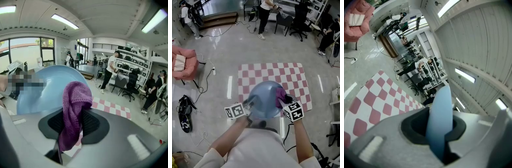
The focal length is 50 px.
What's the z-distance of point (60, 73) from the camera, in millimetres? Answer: 167
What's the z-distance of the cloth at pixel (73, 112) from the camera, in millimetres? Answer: 86
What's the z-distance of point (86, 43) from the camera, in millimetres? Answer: 5034
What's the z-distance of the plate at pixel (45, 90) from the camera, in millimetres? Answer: 147
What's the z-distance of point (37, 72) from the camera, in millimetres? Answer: 141
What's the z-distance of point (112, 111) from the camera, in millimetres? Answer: 470
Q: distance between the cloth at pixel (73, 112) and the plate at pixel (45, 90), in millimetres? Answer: 139
